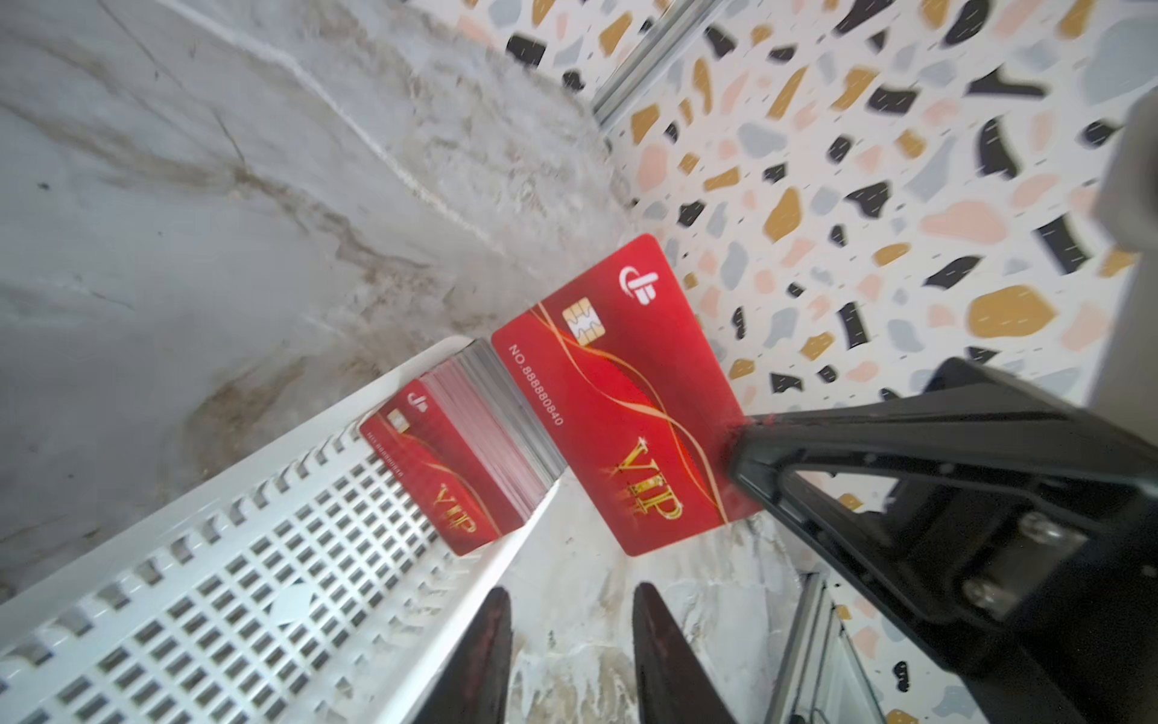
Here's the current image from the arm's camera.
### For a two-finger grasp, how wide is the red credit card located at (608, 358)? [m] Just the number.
0.052

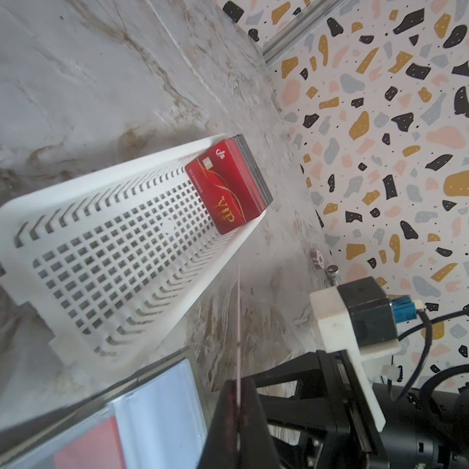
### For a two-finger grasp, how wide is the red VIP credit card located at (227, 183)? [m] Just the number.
0.074

